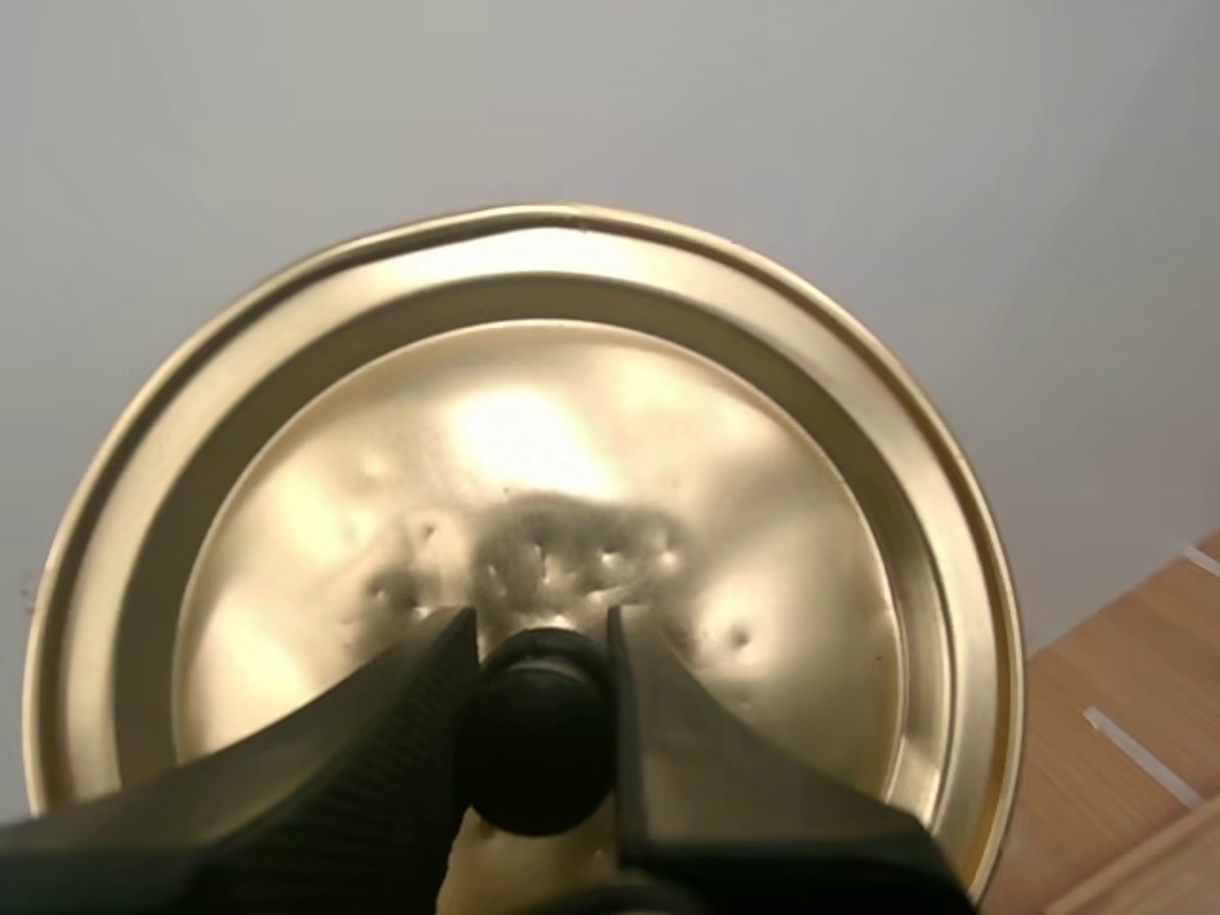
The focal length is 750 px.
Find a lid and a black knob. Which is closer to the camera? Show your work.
Lid: at (530, 414), depth ≈ 14.4 cm
Black knob: at (536, 723), depth ≈ 11.5 cm
Compare the depths: 11.5 < 14.4
Closer to the camera: black knob
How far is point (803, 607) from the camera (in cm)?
14.4
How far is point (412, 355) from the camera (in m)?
0.144
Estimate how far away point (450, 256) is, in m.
0.136
